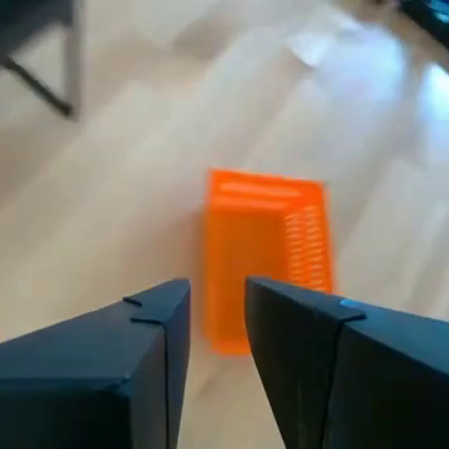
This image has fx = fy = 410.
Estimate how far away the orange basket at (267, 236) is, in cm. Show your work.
Actual span ≈ 12.0 cm
Edge pixels: (206, 261), (331, 261)
Apparent span = 331 − 206 = 125 px
Depth = focal length × actual span / apparent span = 410 × 12.0 / 125 = 39.4 cm
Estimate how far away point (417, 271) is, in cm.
47.3
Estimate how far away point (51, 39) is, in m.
0.420
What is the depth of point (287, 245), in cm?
42.4
